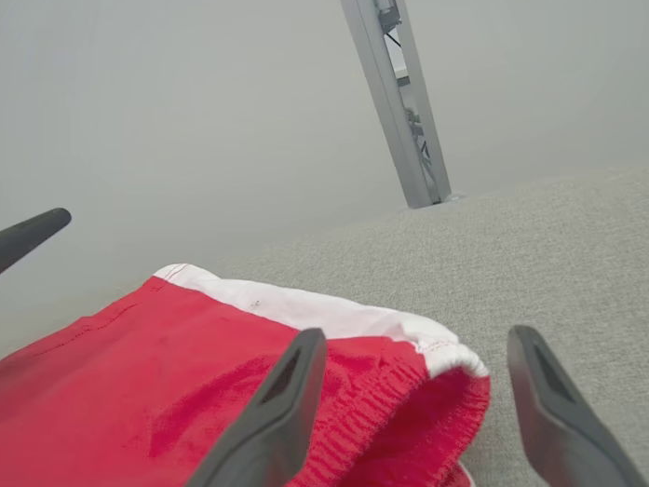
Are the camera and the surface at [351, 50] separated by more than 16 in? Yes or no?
yes
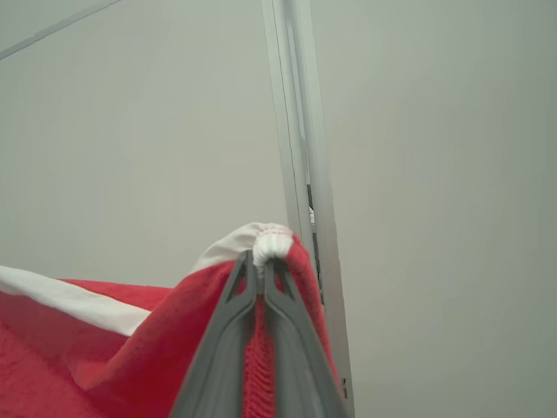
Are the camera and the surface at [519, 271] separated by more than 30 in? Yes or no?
no
